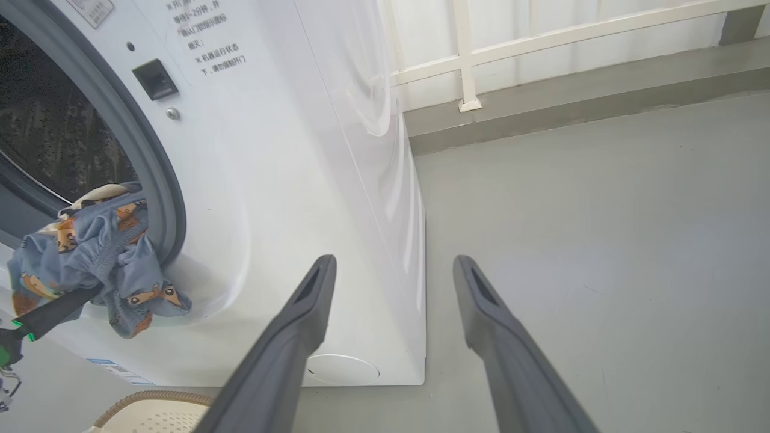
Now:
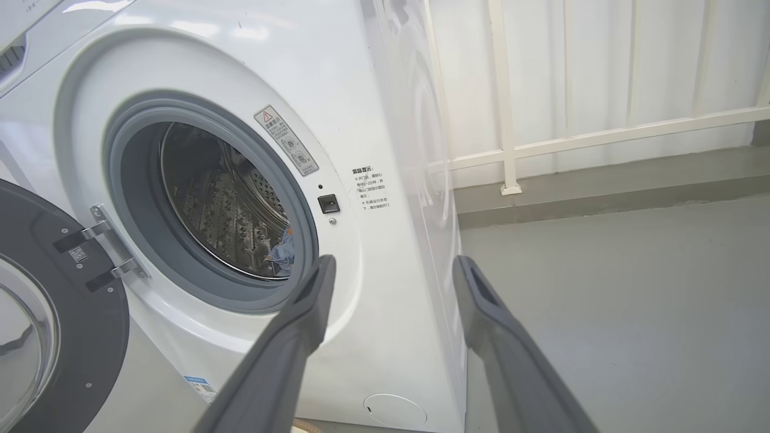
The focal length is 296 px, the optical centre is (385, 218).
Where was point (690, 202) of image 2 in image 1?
[658, 106]
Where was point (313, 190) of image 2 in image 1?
[121, 55]
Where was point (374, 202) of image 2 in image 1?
[217, 56]
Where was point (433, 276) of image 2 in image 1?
[359, 193]
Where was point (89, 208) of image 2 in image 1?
out of view
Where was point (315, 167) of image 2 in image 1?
[108, 6]
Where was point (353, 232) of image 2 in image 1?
[208, 126]
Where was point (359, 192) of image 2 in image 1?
[184, 36]
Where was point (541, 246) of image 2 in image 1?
[504, 165]
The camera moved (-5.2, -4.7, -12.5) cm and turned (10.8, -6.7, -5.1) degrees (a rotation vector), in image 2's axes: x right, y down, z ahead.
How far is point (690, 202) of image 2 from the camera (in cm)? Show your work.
Match in image 1: (658, 106)
Lens distortion: too large to triangulate
Depth ~ 87.9 cm
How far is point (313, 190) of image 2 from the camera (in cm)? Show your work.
Match in image 1: (121, 55)
Lens distortion: too large to triangulate
Depth ~ 33.3 cm
